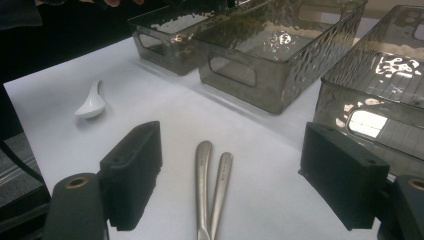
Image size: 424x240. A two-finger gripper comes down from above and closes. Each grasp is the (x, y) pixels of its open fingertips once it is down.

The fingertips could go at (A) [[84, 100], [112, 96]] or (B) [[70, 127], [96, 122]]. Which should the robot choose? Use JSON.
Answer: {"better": "A", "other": "misses"}

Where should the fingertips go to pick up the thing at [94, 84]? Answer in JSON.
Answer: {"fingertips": [[69, 111], [114, 92]]}

